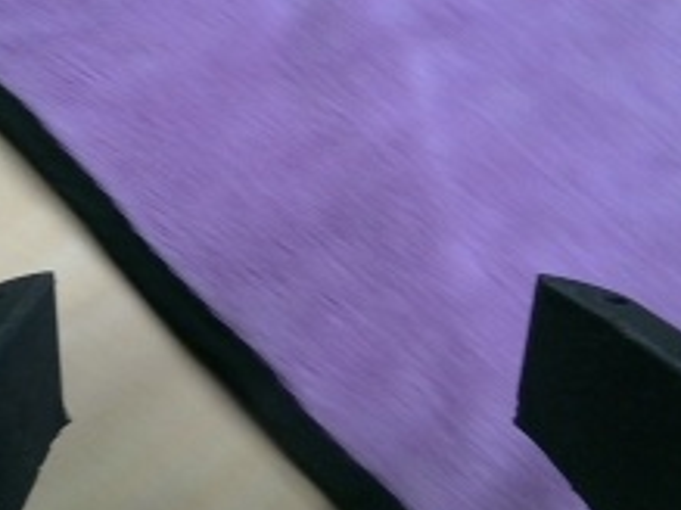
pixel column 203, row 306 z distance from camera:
5.9 inches
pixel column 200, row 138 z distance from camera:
6.9 inches
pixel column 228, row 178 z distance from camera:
6.7 inches
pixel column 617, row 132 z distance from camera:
8.5 inches
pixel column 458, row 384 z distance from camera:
6.2 inches
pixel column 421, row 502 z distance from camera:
5.6 inches
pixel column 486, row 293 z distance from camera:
6.8 inches
